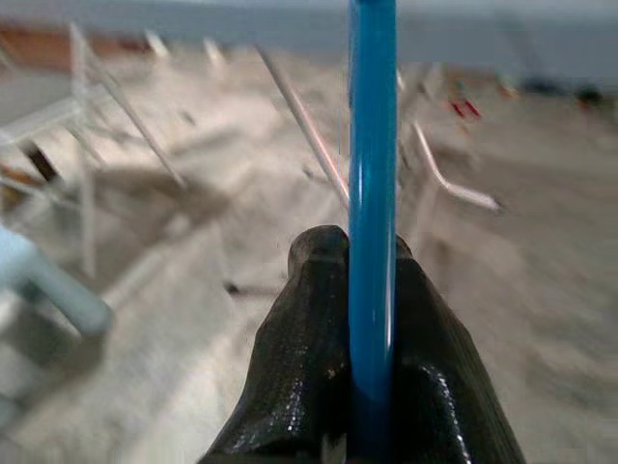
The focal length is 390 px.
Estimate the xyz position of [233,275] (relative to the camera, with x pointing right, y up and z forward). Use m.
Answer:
(-0.205, -0.126, 1.035)

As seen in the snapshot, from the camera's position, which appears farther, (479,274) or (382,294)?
(479,274)

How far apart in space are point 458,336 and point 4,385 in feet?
3.75

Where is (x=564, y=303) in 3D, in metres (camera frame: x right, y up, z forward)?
(0.583, -0.171, 0.891)

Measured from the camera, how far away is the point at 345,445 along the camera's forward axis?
2.35 inches

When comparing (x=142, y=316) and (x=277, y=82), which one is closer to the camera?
(x=277, y=82)

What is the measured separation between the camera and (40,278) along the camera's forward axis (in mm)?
812

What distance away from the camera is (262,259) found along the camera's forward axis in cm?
106.5

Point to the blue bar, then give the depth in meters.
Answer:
[373, 192], 0.063 meters

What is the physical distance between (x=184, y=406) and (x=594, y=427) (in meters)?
0.81

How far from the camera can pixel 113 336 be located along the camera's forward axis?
3.096 feet

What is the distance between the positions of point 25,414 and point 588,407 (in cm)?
116.7

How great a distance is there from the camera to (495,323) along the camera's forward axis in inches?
34.33

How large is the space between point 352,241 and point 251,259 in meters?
1.02

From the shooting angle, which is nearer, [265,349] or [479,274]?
[265,349]

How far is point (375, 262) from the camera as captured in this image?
0.201ft

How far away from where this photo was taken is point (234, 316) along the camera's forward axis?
0.95m

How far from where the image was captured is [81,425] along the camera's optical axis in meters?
0.81
